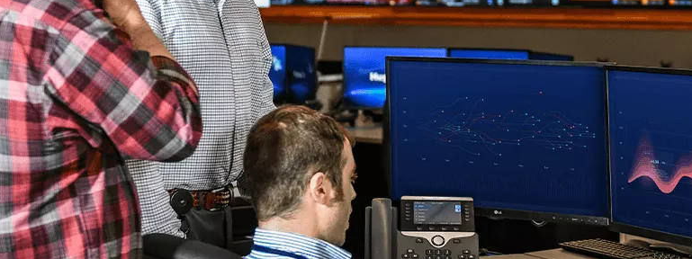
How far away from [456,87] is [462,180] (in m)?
0.19

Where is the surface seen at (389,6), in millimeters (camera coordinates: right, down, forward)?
(213, -607, 6233)

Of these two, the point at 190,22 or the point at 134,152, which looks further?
the point at 190,22

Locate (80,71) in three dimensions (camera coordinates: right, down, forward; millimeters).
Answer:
(-317, -70, 1551)

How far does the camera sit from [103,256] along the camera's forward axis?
1581 millimetres

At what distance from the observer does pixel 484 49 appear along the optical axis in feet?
16.7

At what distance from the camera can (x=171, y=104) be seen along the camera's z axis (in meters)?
1.61

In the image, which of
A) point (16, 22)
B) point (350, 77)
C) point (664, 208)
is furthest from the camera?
point (350, 77)

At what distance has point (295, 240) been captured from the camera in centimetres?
174

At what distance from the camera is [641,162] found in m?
2.31

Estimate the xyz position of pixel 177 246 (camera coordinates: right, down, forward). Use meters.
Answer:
(-0.19, 0.13, 1.45)

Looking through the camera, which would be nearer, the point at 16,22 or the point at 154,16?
the point at 16,22

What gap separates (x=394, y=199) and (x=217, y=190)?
0.36m

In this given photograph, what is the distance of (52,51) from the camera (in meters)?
1.56

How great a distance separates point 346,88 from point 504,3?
36.0 inches

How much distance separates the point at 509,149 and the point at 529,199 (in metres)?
0.11

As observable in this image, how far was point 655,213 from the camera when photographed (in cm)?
231

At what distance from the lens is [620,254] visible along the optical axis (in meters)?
2.57

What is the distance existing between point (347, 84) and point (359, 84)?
68 millimetres

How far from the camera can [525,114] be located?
2469 millimetres

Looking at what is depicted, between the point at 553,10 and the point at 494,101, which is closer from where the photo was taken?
the point at 494,101

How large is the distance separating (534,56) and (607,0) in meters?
0.95

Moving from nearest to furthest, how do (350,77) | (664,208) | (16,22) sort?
(16,22), (664,208), (350,77)
